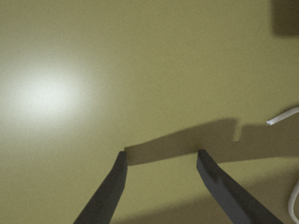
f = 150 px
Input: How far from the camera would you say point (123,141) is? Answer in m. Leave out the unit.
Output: 0.125
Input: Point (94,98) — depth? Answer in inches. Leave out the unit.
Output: 4.5
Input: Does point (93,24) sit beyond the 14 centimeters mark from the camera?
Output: no
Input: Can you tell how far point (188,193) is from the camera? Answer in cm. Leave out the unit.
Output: 14.4
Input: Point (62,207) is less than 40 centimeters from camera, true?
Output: yes
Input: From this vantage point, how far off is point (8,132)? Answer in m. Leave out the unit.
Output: 0.122
